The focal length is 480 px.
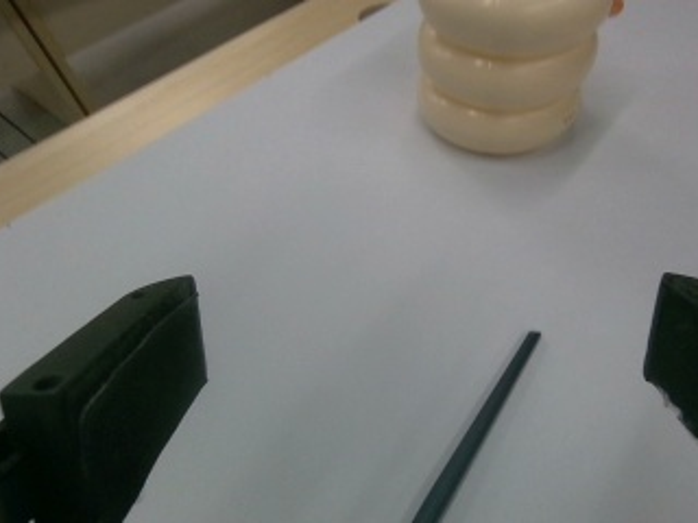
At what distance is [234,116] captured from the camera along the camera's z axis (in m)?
0.341

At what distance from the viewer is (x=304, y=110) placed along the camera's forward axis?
13.26 inches

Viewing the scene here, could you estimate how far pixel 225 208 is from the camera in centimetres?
28.8

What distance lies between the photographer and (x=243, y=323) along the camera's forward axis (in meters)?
0.239

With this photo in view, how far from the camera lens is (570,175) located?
27.6 centimetres

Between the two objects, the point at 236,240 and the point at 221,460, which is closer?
the point at 221,460

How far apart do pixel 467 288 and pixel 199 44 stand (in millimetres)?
1578

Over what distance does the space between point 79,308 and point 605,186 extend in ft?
0.980

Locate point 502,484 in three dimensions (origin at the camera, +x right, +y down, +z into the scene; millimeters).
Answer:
(61, 88, 183)

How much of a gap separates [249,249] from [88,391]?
207 millimetres

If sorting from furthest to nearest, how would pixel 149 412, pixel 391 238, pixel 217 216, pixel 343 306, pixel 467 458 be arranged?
pixel 217 216 → pixel 391 238 → pixel 343 306 → pixel 467 458 → pixel 149 412

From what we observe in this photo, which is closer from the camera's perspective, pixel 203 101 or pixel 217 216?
pixel 217 216

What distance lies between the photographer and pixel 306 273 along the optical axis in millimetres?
254

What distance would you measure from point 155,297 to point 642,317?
0.220 meters

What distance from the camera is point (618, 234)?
0.247 metres

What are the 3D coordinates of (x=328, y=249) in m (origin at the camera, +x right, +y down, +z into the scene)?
(-0.011, -0.007, 0.262)

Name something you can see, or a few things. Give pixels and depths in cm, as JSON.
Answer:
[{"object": "cup", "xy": [507, 77], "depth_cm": 24.4}]

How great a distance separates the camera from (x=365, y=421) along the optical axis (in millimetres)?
204
